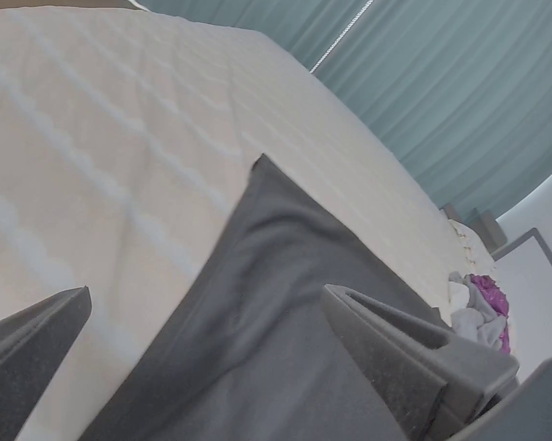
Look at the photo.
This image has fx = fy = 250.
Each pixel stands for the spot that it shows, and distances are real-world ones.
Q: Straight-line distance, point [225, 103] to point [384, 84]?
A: 1343 millimetres
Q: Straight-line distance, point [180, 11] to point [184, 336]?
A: 1978 millimetres
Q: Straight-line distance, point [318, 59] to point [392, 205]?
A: 1092 millimetres
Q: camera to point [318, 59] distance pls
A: 1323 millimetres
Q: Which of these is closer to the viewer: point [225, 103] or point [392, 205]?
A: point [225, 103]
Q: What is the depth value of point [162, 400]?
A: 132 millimetres
